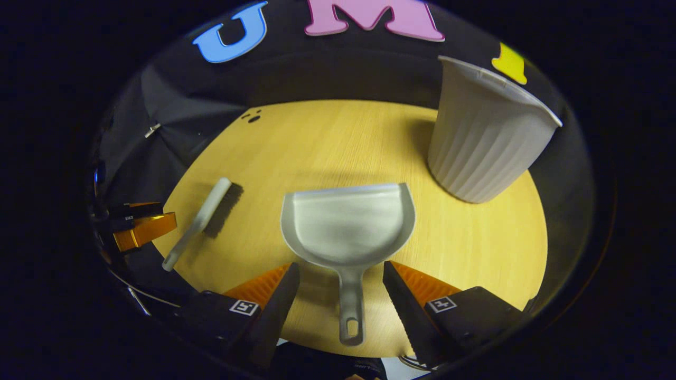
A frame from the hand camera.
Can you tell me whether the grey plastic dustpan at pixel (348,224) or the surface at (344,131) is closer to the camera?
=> the grey plastic dustpan at pixel (348,224)
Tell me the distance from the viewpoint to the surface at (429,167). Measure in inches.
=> 10.3 in
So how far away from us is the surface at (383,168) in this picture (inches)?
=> 10.9 in
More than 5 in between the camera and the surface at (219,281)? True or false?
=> true
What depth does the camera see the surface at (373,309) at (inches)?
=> 6.2 in
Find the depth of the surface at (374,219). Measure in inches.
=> 8.8 in
